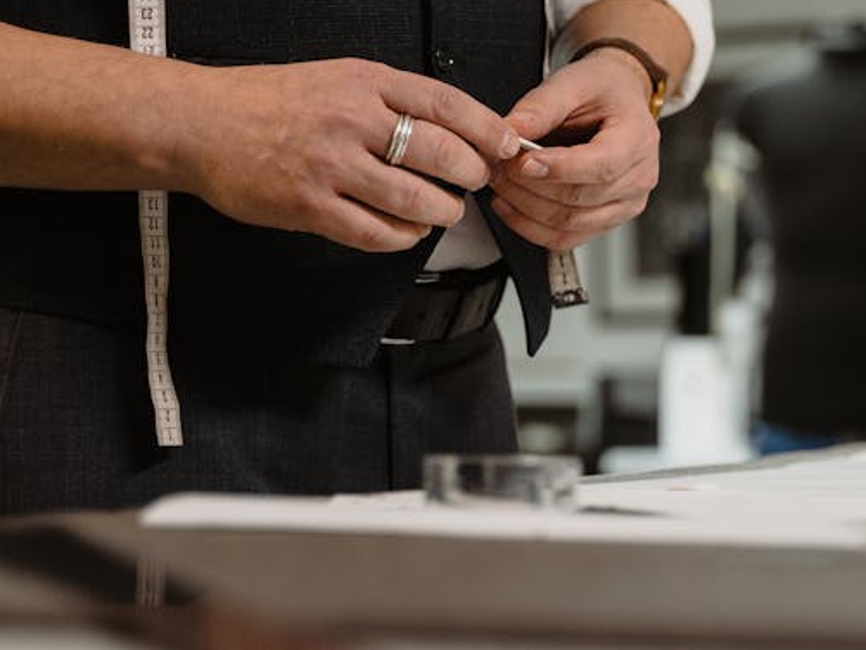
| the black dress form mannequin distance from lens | 4.54 m |
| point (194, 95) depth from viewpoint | 1.56 m |
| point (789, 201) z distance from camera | 4.62 m |
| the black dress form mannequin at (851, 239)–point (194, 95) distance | 3.04 m |
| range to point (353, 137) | 1.54 m |
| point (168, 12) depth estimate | 1.70 m |
